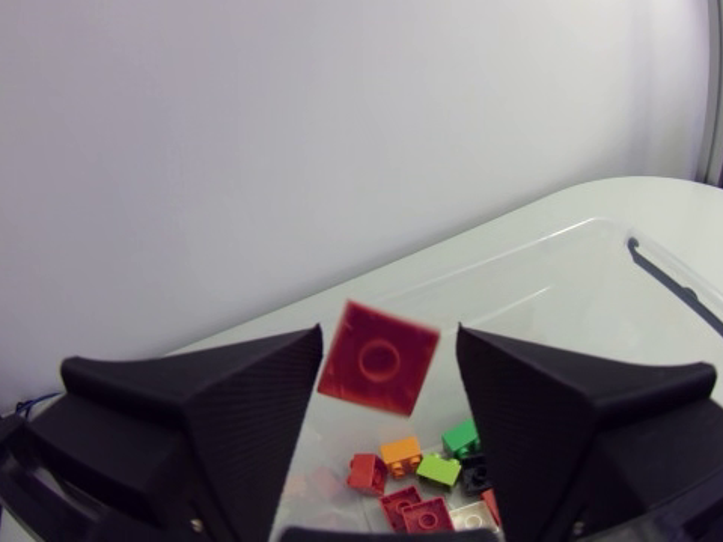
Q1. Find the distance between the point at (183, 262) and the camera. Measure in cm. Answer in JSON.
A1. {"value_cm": 41}

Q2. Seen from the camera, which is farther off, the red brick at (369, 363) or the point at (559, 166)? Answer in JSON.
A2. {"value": "point at (559, 166)"}

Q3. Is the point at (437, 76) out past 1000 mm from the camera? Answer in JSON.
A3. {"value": false}

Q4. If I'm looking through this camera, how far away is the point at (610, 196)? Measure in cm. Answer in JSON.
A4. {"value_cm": 53}

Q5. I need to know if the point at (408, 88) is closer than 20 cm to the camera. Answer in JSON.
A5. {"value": false}

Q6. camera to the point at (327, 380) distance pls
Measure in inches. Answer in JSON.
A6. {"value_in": 4}

